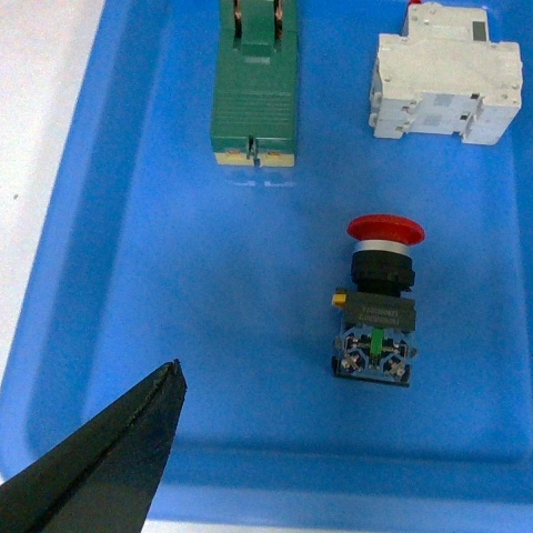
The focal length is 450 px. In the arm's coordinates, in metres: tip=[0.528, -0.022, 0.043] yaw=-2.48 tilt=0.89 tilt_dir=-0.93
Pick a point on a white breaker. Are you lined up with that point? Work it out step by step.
White breaker: at (445, 88)
Going straight down, the gripper lands at: (323, 406)
Error right in the image ≈ 0.058 m
Error up in the image ≈ 0.154 m
Image right, in the arm's axes = (cos(yaw), sin(yaw)) = (cos(-2.48), sin(-2.48)) = (-0.789, -0.614)
Image up, in the arm's axes = (-sin(yaw), cos(yaw)) = (0.614, -0.789)
Move = error right × image right + error up × image up = 0.058 × (-0.789, -0.614) + 0.154 × (0.614, -0.789) = (0.049, -0.157) m
New position = tip + move = (0.528, -0.022) + (0.049, -0.157) = (0.577, -0.179) m
Distance to move = √(0.049² + (-0.157)²) = 0.164 m
Lined up (within 0.02 m)? 0.164 ≥ 0.02, so no
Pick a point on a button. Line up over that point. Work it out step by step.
Button: at (379, 310)
Going straight down, the gripper lands at: (323, 406)
Error right in the image ≈ 0.021 m
Error up in the image ≈ 0.038 m
Image right, in the arm's axes = (cos(yaw), sin(yaw)) = (cos(-2.48), sin(-2.48)) = (-0.789, -0.614)
Image up, in the arm's axes = (-sin(yaw), cos(yaw)) = (0.614, -0.789)
Move = error right × image right + error up × image up = 0.021 × (-0.789, -0.614) + 0.038 × (0.614, -0.789) = (0.007, -0.043) m
New position = tip + move = (0.528, -0.022) + (0.007, -0.043) = (0.535, -0.065) m
Distance to move = √(0.007² + (-0.043)²) = 0.044 m
Lined up to begin with (within 0.02 m)? 0.044 ≥ 0.02, so no
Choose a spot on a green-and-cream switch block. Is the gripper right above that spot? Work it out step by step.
Green-and-cream switch block: at (254, 94)
Going straight down, the gripper lands at: (323, 406)
Error right in the image ≈ -0.040 m
Error up in the image ≈ 0.153 m
Image right, in the arm's axes = (cos(yaw), sin(yaw)) = (cos(-2.48), sin(-2.48)) = (-0.789, -0.614)
Image up, in the arm's axes = (-sin(yaw), cos(yaw)) = (0.614, -0.789)
Move = error right × image right + error up × image up = -0.040 × (-0.789, -0.614) + 0.153 × (0.614, -0.789) = (0.126, -0.096) m
New position = tip + move = (0.528, -0.022) + (0.126, -0.096) = (0.654, -0.118) m
Distance to move = √(0.126² + (-0.096)²) = 0.158 m
Lined up (within 0.02 m)? 0.158 ≥ 0.02, so no
